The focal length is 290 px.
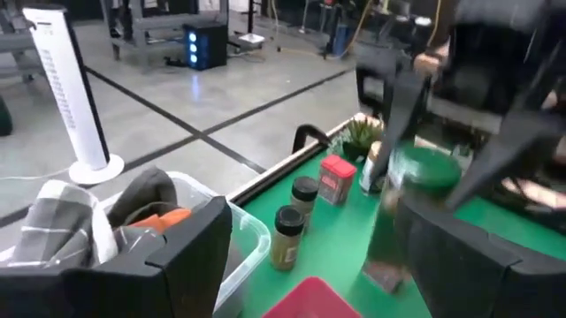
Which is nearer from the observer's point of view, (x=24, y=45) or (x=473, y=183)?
(x=473, y=183)

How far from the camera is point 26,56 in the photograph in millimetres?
2717

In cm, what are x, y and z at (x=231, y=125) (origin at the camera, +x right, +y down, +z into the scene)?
(-47.7, -31.5, 251.5)

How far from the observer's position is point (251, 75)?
3605 millimetres

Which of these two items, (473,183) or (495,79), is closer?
(473,183)

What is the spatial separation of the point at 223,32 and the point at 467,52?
12.171 ft

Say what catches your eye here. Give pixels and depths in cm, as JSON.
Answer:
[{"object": "jar", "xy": [423, 172], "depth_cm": 18.0}]

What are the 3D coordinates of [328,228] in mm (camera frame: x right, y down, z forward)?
(82, 128, 548)

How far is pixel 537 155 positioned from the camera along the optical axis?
0.582ft

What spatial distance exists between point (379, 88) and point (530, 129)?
0.364ft

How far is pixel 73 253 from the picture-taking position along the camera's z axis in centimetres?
25.7

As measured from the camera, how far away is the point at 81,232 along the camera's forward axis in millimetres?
274

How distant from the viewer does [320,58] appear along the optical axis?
4572 millimetres

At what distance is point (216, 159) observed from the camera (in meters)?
2.100

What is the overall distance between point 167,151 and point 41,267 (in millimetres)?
1970

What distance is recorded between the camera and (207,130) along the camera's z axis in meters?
2.410

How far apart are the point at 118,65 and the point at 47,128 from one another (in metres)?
1.465

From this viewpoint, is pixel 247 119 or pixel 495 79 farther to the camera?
pixel 247 119
